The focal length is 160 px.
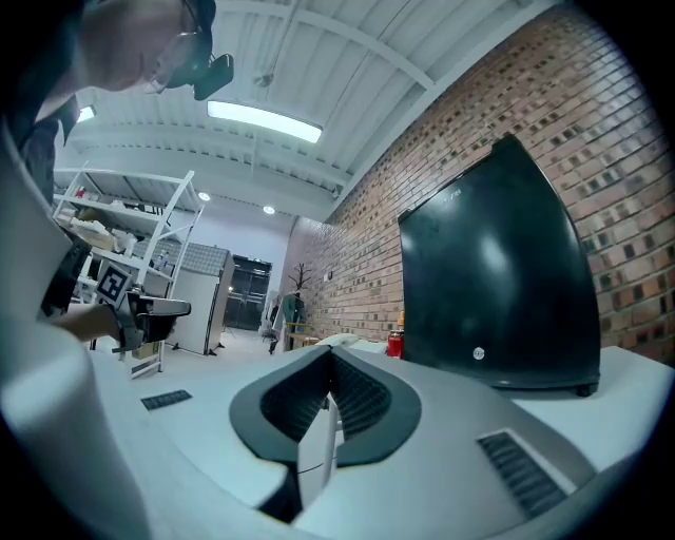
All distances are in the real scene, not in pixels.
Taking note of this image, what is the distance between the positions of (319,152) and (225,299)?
9.906 ft

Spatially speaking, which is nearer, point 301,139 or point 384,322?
point 384,322

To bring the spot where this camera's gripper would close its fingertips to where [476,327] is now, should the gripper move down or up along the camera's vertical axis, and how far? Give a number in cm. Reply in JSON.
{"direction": "down", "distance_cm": 5.6}

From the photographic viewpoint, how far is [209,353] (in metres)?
1.94

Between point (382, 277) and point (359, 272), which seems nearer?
point (382, 277)

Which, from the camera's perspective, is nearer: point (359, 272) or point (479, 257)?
point (479, 257)

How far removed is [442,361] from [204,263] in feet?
10.43

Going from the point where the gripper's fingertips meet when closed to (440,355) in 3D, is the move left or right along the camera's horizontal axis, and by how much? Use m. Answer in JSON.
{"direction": "right", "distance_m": 0.225}

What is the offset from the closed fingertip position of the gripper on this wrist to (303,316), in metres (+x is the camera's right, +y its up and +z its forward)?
(-0.540, -0.716, 2.320)

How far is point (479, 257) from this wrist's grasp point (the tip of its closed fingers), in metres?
0.32

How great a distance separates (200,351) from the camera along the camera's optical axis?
180.6 cm

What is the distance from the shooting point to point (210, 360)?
1744mm

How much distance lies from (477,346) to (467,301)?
88 mm

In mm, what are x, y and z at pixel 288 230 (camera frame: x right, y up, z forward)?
(-1859, 1431, 5762)

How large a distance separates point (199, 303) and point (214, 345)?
0.87 metres

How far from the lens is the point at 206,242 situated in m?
4.44

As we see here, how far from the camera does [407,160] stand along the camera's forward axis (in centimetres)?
104.5

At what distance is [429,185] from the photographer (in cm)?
83.9

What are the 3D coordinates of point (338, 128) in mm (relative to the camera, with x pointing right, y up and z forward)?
(2, 1626, 1492)

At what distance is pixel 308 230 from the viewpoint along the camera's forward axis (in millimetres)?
3582

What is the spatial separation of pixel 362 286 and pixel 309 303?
51.93 inches

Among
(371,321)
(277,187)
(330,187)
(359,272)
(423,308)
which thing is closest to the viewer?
(423,308)

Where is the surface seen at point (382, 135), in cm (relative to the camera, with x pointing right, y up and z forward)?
(52.6, 157.3, 152.4)

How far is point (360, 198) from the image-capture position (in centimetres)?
163.9

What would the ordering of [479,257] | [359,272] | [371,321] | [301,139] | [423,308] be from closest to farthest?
[479,257]
[423,308]
[371,321]
[359,272]
[301,139]

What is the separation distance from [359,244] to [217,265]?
2.36 m

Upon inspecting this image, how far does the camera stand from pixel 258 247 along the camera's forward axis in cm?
521.7
